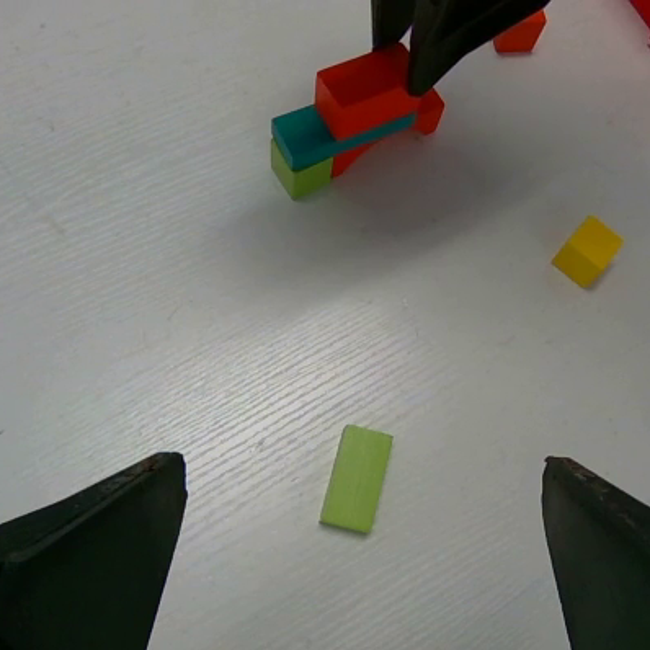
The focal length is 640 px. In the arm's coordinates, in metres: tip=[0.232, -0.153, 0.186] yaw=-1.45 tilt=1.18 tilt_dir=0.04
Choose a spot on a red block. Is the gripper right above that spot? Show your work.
Red block: at (360, 93)
Where the gripper would land: (308, 532)
Gap right in the image ~ 0.013 m
Gap up in the image ~ 0.206 m
Image right, in the arm's axes = (cos(yaw), sin(yaw)) = (cos(-1.45), sin(-1.45)) = (0.121, -0.993)
Image up, in the arm's axes = (-sin(yaw), cos(yaw)) = (0.993, 0.121)
Move = gap right * image right + gap up * image up = 0.013 * (0.121, -0.993) + 0.206 * (0.993, 0.121) = (0.206, 0.012) m
Target = tip + move = (0.232, -0.153) + (0.206, 0.012) = (0.438, -0.141) m
Distance to move = sqrt(0.206**2 + 0.012**2) = 0.206 m
Lined up (within 0.02 m)? 0.206 >= 0.02, so no
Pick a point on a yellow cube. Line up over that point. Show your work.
Yellow cube: at (593, 245)
Where the gripper would land: (308, 532)
Gap right in the image ~ 0.150 m
Gap up in the image ~ 0.155 m
Image right, in the arm's axes = (cos(yaw), sin(yaw)) = (cos(-1.45), sin(-1.45)) = (0.121, -0.993)
Image up, in the arm's axes = (-sin(yaw), cos(yaw)) = (0.993, 0.121)
Move = gap right * image right + gap up * image up = 0.150 * (0.121, -0.993) + 0.155 * (0.993, 0.121) = (0.172, -0.130) m
Target = tip + move = (0.232, -0.153) + (0.172, -0.130) = (0.404, -0.283) m
Distance to move = sqrt(0.172**2 + (-0.130)**2) = 0.216 m
Lined up already (within 0.02 m)? 0.216 >= 0.02, so no
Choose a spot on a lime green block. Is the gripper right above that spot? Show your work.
Lime green block: at (353, 494)
Where the gripper would land: (308, 532)
Gap right in the image ~ 0.020 m
Gap up in the image ~ 0.018 m
Image right, in the arm's axes = (cos(yaw), sin(yaw)) = (cos(-1.45), sin(-1.45)) = (0.121, -0.993)
Image up, in the arm's axes = (-sin(yaw), cos(yaw)) = (0.993, 0.121)
Move = gap right * image right + gap up * image up = 0.020 * (0.121, -0.993) + 0.018 * (0.993, 0.121) = (0.020, -0.018) m
Target = tip + move = (0.232, -0.153) + (0.020, -0.018) = (0.252, -0.171) m
Distance to move = sqrt(0.020**2 + (-0.018)**2) = 0.027 m
Lined up (within 0.02 m)? 0.027 >= 0.02, so no
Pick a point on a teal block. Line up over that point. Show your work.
Teal block: at (306, 142)
Where the gripper would land: (308, 532)
Gap right in the image ~ -0.011 m
Gap up in the image ~ 0.193 m
Image right, in the arm's axes = (cos(yaw), sin(yaw)) = (cos(-1.45), sin(-1.45)) = (0.121, -0.993)
Image up, in the arm's axes = (-sin(yaw), cos(yaw)) = (0.993, 0.121)
Move = gap right * image right + gap up * image up = -0.011 * (0.121, -0.993) + 0.193 * (0.993, 0.121) = (0.190, 0.034) m
Target = tip + move = (0.232, -0.153) + (0.190, 0.034) = (0.422, -0.119) m
Distance to move = sqrt(0.190**2 + 0.034**2) = 0.193 m
Lined up already (within 0.02 m)? 0.193 >= 0.02, so no
